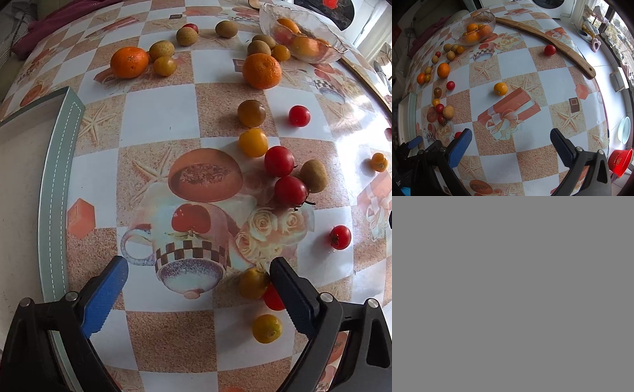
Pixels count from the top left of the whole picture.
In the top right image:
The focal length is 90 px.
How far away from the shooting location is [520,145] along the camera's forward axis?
0.442 ft

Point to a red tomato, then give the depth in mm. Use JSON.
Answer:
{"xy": [549, 50], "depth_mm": 145}

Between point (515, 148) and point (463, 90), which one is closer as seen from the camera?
point (515, 148)

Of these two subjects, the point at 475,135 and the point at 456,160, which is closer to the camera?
the point at 456,160

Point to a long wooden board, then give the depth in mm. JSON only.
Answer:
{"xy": [544, 39], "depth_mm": 162}

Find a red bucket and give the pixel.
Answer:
[620, 161]

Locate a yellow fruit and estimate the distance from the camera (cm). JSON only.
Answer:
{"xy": [500, 88], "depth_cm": 14.0}

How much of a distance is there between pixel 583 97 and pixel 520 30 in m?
0.212

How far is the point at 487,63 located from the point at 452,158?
172mm

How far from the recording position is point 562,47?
14.8 centimetres

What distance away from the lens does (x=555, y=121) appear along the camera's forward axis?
134 mm

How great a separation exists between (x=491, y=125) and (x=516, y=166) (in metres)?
0.081

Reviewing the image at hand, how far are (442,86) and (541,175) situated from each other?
28.3 centimetres

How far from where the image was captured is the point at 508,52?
17.2 cm

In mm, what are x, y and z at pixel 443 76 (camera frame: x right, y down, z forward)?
(-155, -61, 169)

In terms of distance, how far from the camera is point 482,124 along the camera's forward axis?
0.149 metres

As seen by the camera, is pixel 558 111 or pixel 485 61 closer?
pixel 558 111

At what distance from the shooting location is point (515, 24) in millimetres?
180

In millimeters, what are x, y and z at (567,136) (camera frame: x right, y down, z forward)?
(93, 56, 125)

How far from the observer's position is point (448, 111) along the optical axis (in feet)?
0.469

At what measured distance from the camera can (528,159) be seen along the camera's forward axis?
0.418 ft
